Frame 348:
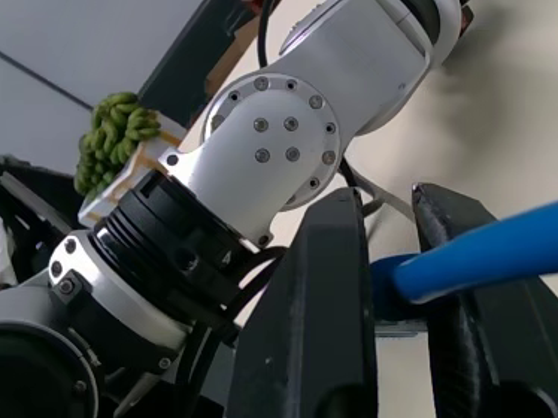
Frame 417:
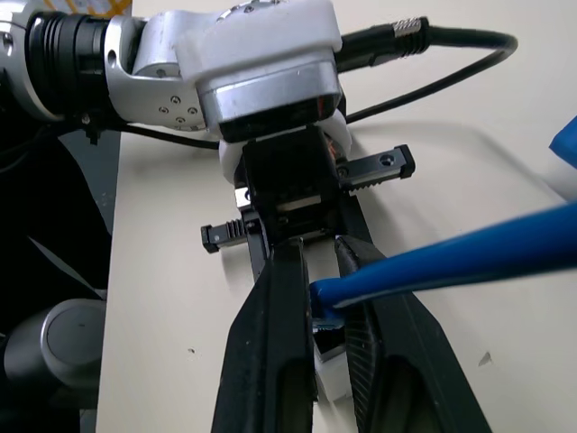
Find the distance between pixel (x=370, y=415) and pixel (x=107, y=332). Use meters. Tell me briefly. About 0.183 metres apart.
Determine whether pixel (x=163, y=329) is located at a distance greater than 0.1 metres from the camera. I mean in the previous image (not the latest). Yes
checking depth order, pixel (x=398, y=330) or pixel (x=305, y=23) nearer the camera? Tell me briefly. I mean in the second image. Pixel (x=398, y=330) sits closer.
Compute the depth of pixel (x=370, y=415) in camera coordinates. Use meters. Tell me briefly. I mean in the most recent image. Its depth is about 0.066 metres.
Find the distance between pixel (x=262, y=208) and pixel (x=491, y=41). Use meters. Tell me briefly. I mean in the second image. About 0.112 metres.
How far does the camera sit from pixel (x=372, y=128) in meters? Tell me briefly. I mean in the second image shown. 0.218 metres from the camera.
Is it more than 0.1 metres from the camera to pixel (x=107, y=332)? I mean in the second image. Yes
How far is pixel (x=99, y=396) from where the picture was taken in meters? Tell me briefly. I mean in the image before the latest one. Pixel (x=99, y=396) sits about 0.228 metres away.
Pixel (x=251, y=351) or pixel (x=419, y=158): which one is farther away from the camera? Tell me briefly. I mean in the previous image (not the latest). Farther: pixel (x=419, y=158)
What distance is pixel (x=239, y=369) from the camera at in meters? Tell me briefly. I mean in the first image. 0.064 metres or so.
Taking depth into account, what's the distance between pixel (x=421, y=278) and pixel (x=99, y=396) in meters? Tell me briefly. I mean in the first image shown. Close to 0.188 metres.
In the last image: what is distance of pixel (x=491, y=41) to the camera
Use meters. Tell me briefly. Estimated at 0.138 metres.
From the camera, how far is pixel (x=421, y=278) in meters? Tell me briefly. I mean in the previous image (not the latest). Pixel (x=421, y=278) sits about 0.070 metres away.
